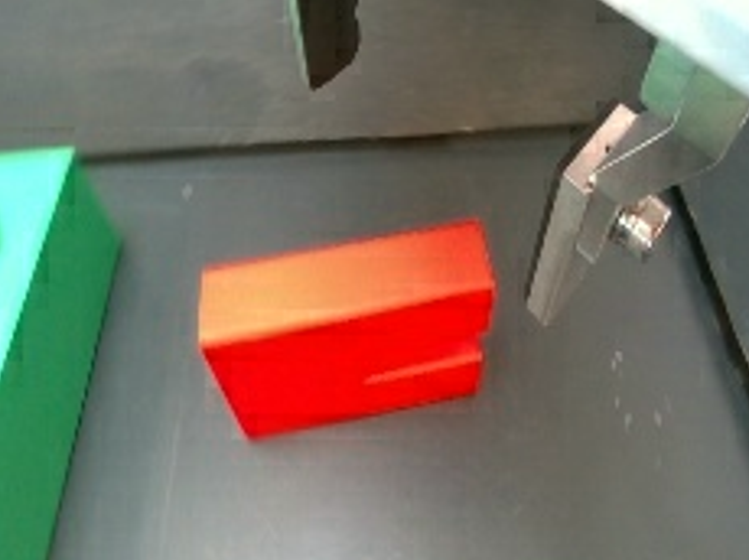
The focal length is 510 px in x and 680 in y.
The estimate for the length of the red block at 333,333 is 9.9 centimetres.
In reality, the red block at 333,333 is 6.3 centimetres wide.
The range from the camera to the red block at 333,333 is 17.6 centimetres.
